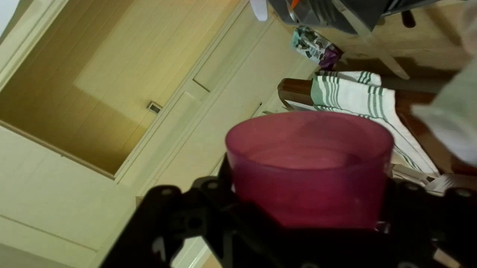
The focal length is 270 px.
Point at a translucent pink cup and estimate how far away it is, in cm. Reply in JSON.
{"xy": [300, 188], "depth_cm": 11.3}
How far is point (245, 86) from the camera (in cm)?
203.0
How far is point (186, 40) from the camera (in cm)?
266.5
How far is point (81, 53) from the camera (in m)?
2.392
